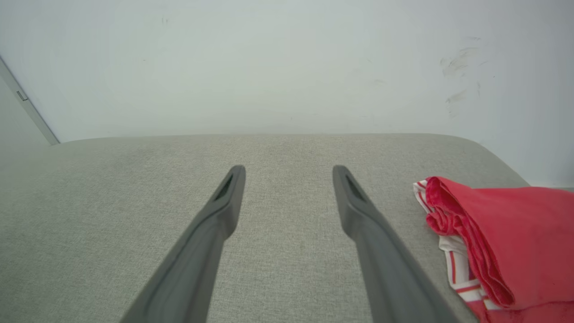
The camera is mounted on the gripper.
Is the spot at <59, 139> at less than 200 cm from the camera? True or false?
True
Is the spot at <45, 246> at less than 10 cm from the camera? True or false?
False
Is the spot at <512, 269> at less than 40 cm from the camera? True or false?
True
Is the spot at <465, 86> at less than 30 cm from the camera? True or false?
False
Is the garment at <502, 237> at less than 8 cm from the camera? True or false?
False
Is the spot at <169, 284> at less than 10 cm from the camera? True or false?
True
